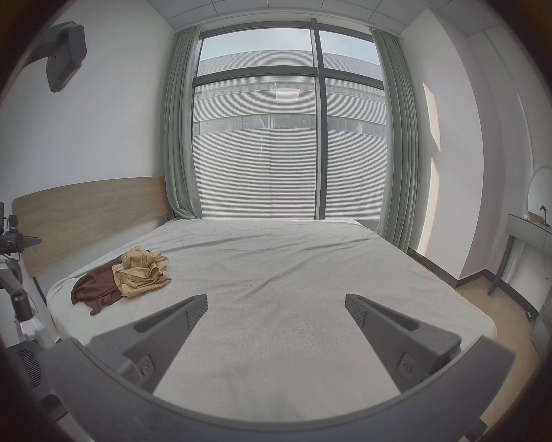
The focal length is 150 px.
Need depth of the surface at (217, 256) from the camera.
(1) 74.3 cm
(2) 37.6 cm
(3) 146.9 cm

(1) 74.3 cm

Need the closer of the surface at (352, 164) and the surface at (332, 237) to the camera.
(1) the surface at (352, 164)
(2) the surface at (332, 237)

(2) the surface at (332, 237)

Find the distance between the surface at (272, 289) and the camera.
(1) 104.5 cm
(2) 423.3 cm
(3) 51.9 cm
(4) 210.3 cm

(3) 51.9 cm

